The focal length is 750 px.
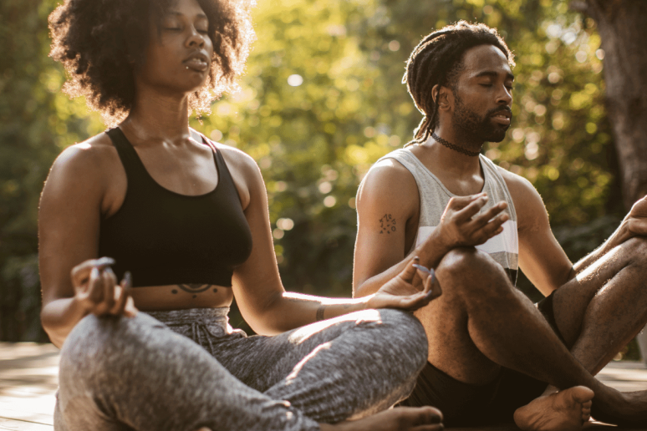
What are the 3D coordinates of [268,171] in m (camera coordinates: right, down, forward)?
(-0.67, -0.53, 9.04)

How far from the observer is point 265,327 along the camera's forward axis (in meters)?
2.24

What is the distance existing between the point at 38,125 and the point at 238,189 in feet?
32.3

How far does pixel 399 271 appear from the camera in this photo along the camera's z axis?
2.18m

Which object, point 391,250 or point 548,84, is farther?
point 548,84

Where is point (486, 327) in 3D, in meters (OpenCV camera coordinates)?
(0.43, 0.30, 2.00)

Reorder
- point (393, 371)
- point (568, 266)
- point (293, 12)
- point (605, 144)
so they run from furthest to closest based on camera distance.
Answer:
1. point (293, 12)
2. point (605, 144)
3. point (568, 266)
4. point (393, 371)

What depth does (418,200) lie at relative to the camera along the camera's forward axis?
246 cm

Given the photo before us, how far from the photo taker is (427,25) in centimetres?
929

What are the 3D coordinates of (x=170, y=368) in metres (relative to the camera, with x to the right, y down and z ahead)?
(-0.31, 0.31, 1.49)

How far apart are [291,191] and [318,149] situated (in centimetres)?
422

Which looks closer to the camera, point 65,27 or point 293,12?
point 65,27

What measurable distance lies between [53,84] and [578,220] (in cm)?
846

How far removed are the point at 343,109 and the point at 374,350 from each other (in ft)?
41.7

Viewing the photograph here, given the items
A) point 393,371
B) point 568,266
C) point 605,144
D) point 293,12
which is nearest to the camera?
point 393,371

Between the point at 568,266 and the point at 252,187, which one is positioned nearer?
the point at 252,187

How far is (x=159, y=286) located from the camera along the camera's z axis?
6.21ft

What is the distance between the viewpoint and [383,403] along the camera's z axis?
1.84m

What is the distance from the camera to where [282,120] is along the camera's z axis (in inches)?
506

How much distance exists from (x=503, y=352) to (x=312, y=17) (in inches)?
524

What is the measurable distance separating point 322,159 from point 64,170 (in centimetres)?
1014

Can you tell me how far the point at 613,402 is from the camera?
7.03 feet

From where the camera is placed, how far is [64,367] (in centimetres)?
157
